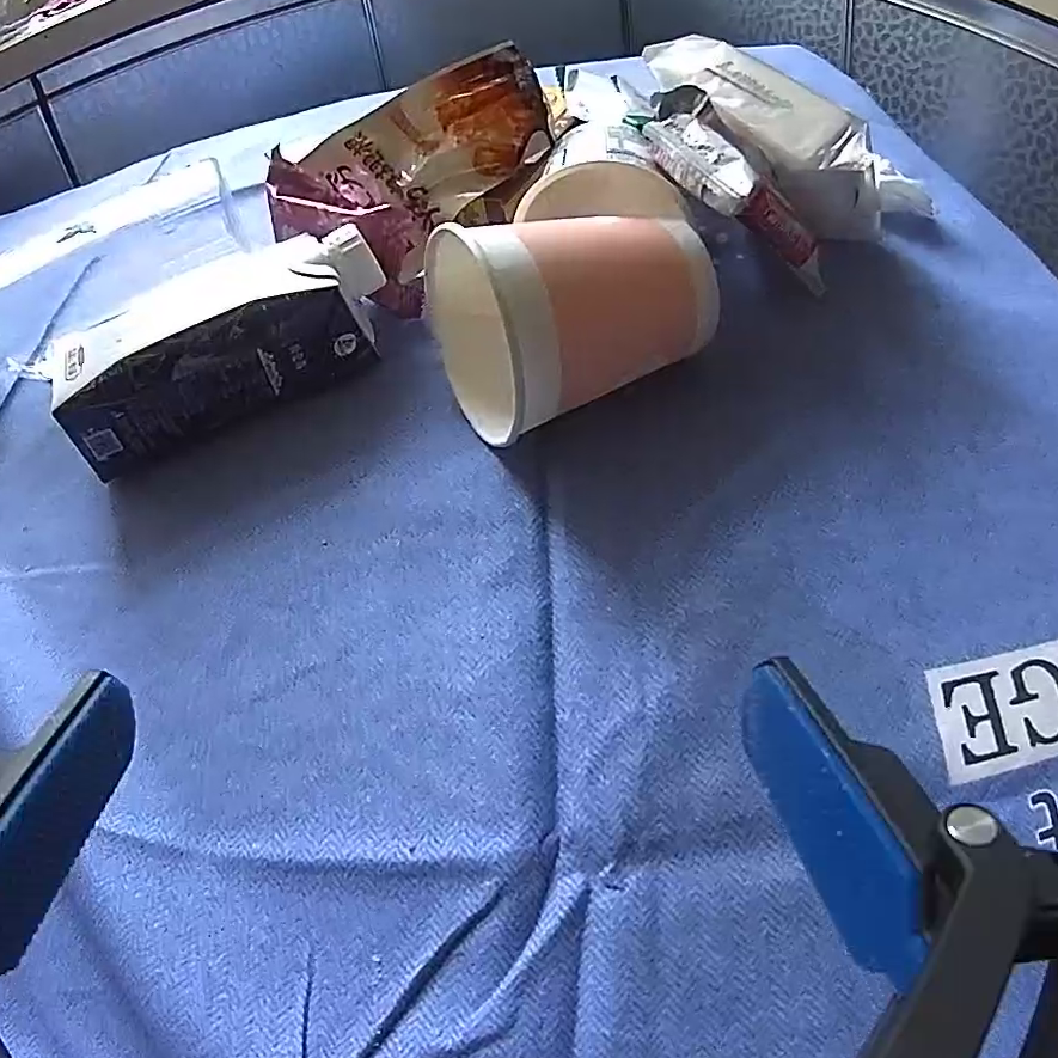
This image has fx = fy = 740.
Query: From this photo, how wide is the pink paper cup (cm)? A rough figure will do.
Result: 6 centimeters
